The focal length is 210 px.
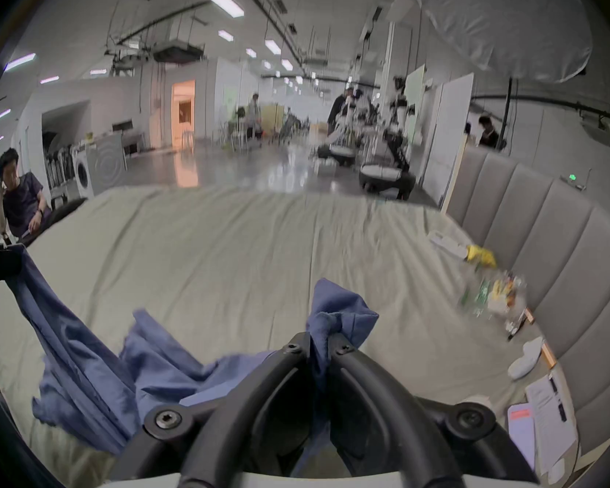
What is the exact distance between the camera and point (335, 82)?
5383 mm

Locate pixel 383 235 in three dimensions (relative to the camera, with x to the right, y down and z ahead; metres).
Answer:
(0.242, -0.028, 0.609)

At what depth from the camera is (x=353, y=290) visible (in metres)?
0.41

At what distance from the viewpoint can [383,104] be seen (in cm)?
198.5

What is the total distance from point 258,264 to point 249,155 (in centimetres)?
456.0

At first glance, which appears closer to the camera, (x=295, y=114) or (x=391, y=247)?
(x=391, y=247)

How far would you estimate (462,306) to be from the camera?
35.9cm

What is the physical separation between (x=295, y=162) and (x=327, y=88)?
3.89 meters

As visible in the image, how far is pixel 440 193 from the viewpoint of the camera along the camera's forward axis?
87.03 inches

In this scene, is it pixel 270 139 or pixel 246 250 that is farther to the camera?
pixel 270 139

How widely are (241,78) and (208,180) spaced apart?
5.29 meters

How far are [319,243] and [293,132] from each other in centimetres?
646.3

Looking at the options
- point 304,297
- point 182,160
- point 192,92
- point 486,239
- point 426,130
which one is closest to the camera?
point 304,297

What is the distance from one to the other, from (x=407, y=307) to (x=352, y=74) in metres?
7.67

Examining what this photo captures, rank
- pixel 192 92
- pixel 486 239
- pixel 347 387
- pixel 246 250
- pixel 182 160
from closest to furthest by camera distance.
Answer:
pixel 347 387
pixel 246 250
pixel 486 239
pixel 182 160
pixel 192 92

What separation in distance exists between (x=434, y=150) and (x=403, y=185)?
0.99 meters

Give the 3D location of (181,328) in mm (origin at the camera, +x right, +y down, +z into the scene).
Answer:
(-214, 143, 299)

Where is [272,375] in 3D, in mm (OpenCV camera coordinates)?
(-13, 50, 69)

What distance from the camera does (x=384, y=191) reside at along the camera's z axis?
2362 mm

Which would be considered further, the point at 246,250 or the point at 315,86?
the point at 315,86

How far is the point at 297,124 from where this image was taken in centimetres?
585.9

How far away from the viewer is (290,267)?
1.506ft

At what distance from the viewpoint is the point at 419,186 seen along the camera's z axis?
118.40 inches
